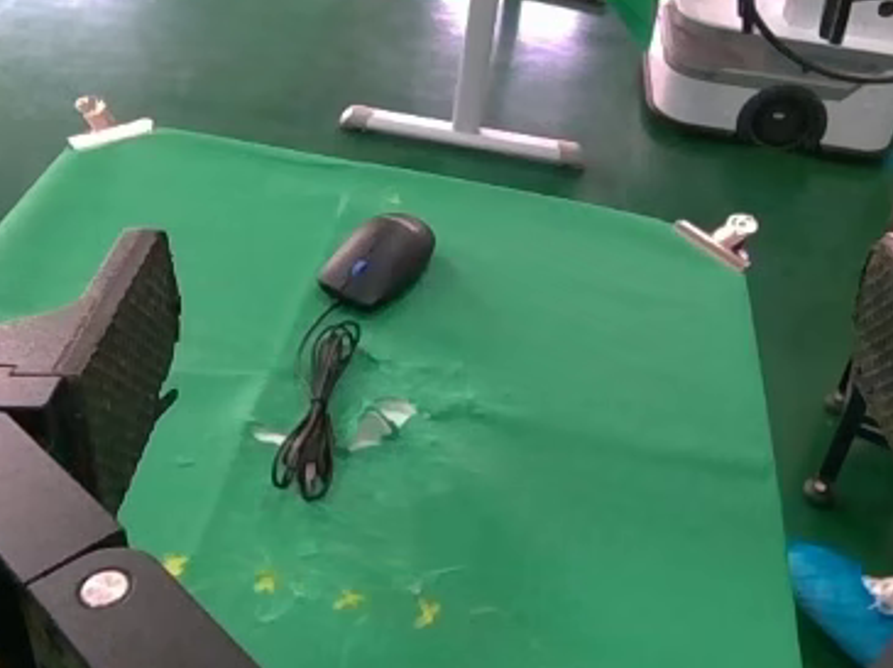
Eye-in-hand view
What would you say the width of the mouse is? Reply in plain English.

Roughly 2.4 inches.

